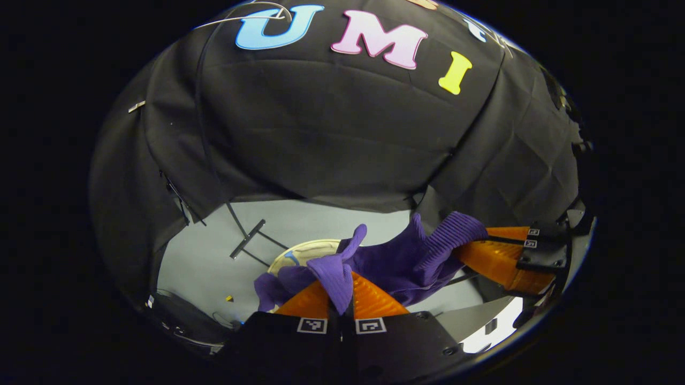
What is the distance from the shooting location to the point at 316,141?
25.07 inches

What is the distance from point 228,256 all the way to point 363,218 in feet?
2.486

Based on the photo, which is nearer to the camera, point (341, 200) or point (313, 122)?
point (313, 122)

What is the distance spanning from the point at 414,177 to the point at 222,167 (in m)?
0.974

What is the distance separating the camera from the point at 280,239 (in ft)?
2.569

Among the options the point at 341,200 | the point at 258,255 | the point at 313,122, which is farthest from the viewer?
the point at 341,200

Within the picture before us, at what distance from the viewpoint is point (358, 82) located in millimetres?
460

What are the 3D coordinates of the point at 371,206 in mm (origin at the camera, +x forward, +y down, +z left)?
(935, 80, -161)

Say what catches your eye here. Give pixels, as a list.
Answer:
- purple garment (395,262)

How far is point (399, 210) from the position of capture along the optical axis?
0.964 m

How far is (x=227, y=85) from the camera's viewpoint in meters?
0.391

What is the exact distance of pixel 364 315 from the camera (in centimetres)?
7.5

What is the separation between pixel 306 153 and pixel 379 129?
0.315m

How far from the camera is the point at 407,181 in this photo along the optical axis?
2.844 ft

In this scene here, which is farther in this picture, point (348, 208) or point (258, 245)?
point (348, 208)

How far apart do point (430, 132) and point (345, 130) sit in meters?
0.392

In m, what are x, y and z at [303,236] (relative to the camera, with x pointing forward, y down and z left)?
(0.817, 0.243, 0.195)

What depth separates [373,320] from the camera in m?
0.065
